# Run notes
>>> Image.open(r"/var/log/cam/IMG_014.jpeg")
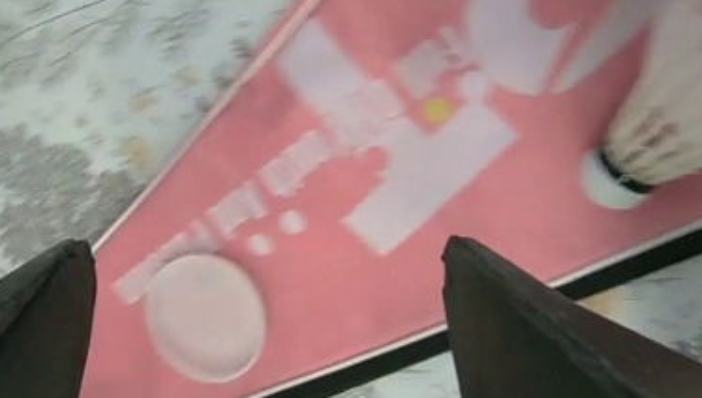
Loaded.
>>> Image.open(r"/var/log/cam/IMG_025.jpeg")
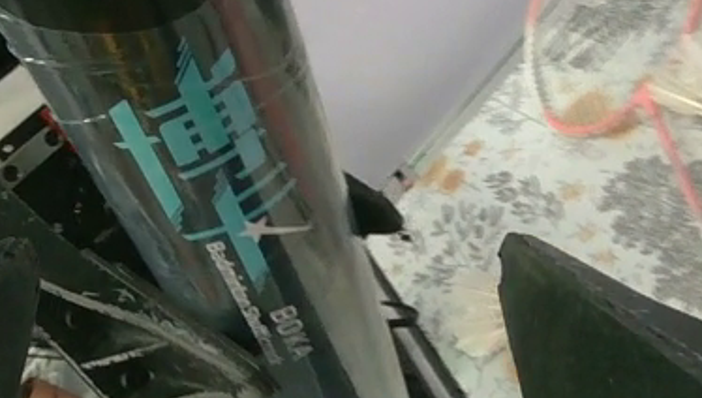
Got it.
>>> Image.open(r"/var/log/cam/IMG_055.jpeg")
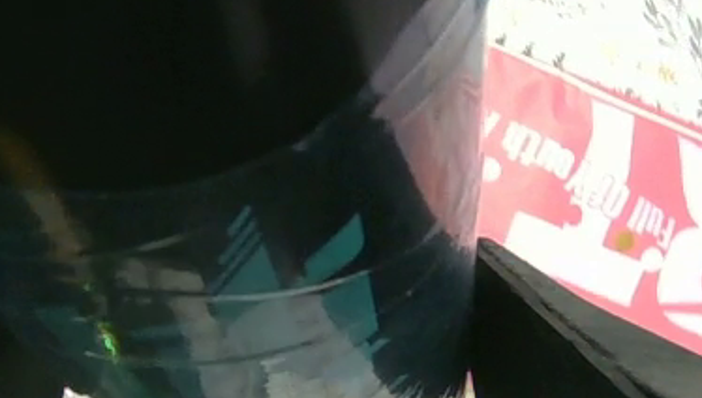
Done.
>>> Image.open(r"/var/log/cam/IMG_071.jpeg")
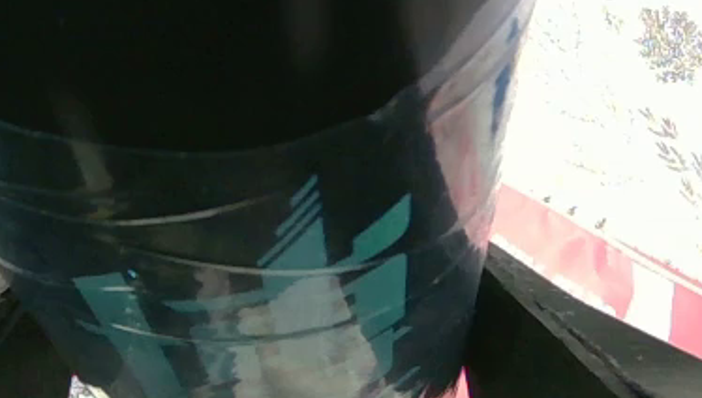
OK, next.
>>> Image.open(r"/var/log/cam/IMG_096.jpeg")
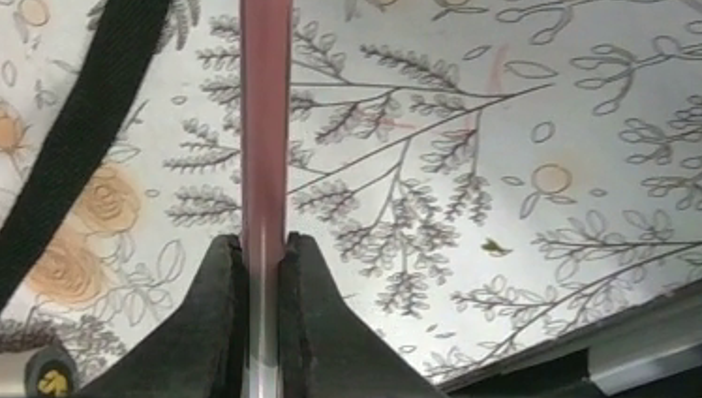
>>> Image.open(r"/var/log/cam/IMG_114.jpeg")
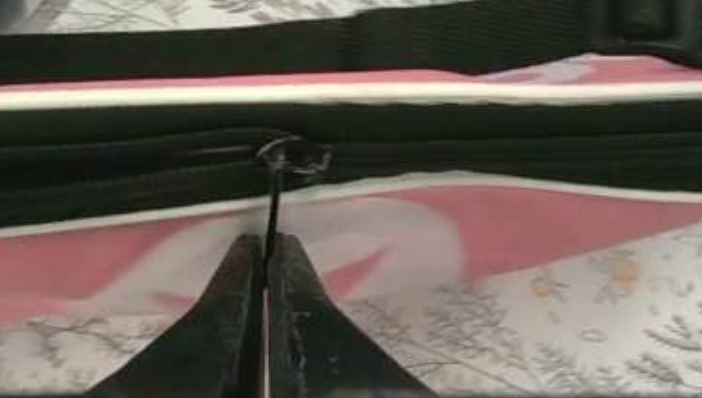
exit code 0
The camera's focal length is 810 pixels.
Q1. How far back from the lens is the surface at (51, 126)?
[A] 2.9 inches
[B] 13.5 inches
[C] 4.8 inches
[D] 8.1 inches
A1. C

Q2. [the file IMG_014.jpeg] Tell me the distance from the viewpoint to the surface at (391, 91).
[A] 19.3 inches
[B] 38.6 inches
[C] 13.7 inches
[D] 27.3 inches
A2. C

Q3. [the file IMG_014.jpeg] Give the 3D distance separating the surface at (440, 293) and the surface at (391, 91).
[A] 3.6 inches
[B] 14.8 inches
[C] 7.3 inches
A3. A

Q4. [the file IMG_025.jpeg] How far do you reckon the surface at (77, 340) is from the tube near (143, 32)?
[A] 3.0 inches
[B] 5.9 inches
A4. B

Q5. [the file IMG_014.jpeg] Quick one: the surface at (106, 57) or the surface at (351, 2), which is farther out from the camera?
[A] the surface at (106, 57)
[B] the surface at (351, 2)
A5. A

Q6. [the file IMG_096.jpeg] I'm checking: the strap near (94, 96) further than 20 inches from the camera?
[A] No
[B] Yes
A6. A

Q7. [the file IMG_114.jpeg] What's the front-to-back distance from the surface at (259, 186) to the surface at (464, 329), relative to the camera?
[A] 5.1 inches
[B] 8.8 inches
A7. B

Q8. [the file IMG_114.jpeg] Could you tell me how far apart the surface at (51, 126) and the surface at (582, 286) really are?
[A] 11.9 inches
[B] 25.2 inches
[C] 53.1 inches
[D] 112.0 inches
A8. A

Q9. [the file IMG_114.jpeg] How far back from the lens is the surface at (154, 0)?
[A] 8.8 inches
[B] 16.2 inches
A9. B

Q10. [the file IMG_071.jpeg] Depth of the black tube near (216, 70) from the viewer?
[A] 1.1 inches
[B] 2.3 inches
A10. B

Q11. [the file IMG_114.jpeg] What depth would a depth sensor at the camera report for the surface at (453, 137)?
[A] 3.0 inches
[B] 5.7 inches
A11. B

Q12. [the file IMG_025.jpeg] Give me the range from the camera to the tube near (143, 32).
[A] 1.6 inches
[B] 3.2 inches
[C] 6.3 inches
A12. C

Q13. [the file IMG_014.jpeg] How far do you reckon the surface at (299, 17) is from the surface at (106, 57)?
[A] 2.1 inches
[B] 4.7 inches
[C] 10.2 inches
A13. B

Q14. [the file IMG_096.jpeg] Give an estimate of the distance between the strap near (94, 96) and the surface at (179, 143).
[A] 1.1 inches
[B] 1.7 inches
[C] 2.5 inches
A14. A

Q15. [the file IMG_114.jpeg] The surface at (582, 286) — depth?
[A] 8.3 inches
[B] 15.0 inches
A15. B

